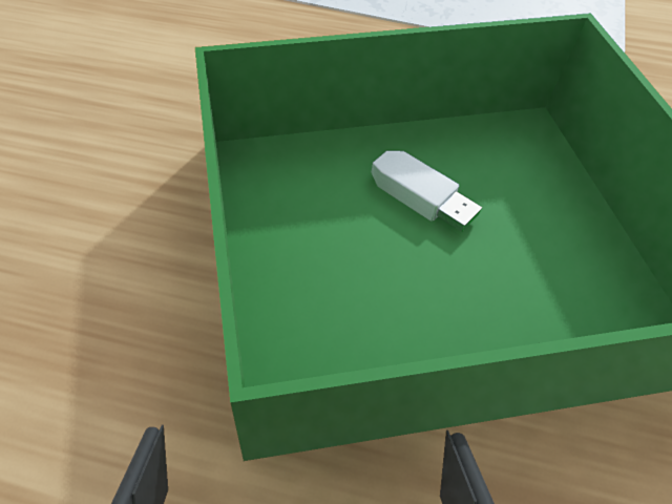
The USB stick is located 4.6 inches from the end effector's fingertips.
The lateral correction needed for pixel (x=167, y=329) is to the left.
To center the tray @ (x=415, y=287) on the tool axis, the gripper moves 1.6 inches right and 0.9 inches up.
